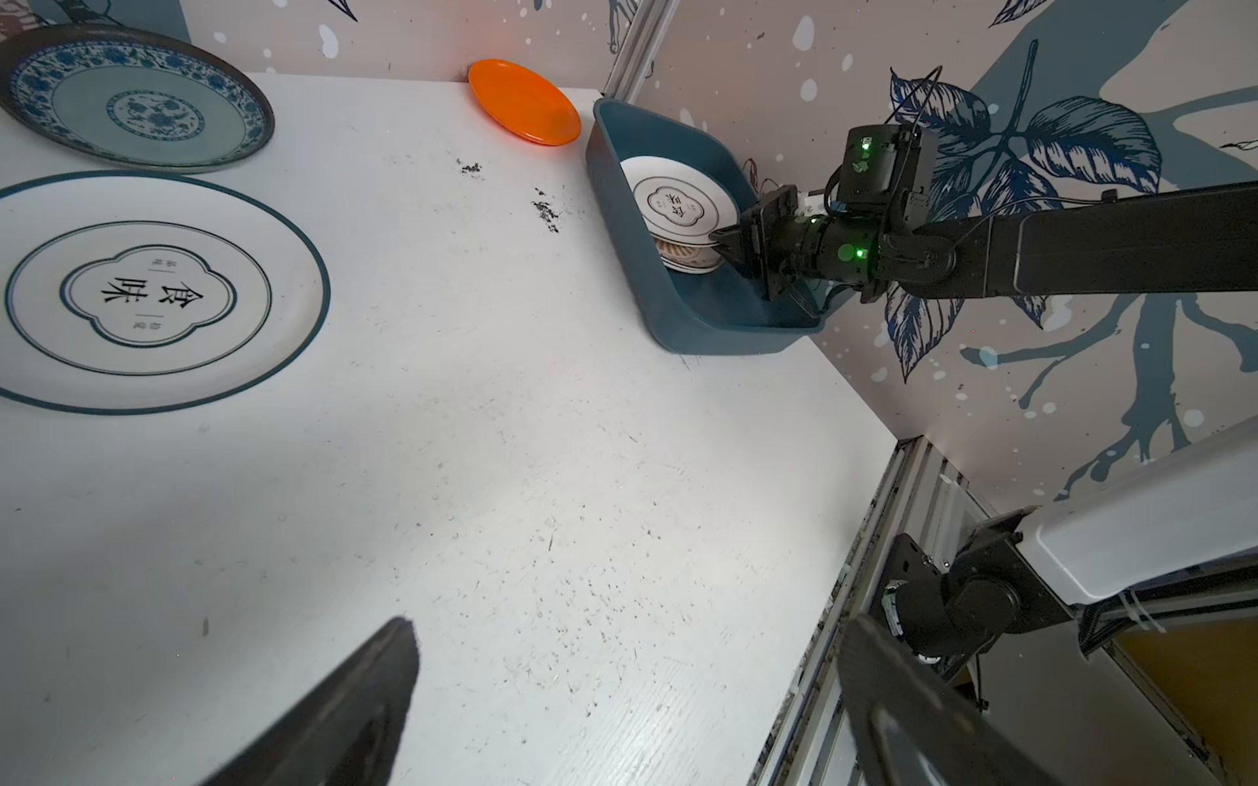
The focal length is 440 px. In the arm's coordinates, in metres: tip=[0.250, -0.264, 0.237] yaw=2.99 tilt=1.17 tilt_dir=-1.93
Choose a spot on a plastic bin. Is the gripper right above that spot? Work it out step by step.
Plastic bin: pixel (675, 299)
Spot straight below the gripper: (448, 710)
Gap right in the image ≈ 0.130 m
Gap up in the image ≈ 0.308 m
Image right, in the arm's axes = (cos(yaw), sin(yaw)) = (cos(2.99), sin(2.99)) = (-0.989, 0.151)
Image up, in the arm's axes = (-sin(yaw), cos(yaw)) = (-0.151, -0.989)
Move = gap right * image right + gap up * image up = 0.130 * (-0.989, 0.151) + 0.308 * (-0.151, -0.989) = (-0.175, -0.285) m
New position = tip + move = (0.250, -0.264) + (-0.175, -0.285) = (0.075, -0.549) m
Distance to move = sqrt((-0.175)^2 + (-0.285)^2) = 0.334 m
Lined up (within 0.02 m)? 0.334 >= 0.02, so no
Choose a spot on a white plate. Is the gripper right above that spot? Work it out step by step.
White plate: pixel (168, 287)
Spot straight below the gripper: (448, 710)
Gap right in the image ≈ -0.229 m
Gap up in the image ≈ 0.211 m
Image right, in the arm's axes = (cos(yaw), sin(yaw)) = (cos(2.99), sin(2.99)) = (-0.989, 0.151)
Image up, in the arm's axes = (-sin(yaw), cos(yaw)) = (-0.151, -0.989)
Move = gap right * image right + gap up * image up = -0.229 * (-0.989, 0.151) + 0.211 * (-0.151, -0.989) = (0.195, -0.243) m
New position = tip + move = (0.250, -0.264) + (0.195, -0.243) = (0.445, -0.507) m
Distance to move = sqrt(0.195^2 + (-0.243)^2) = 0.312 m
Lined up (within 0.02 m)? 0.312 >= 0.02, so no
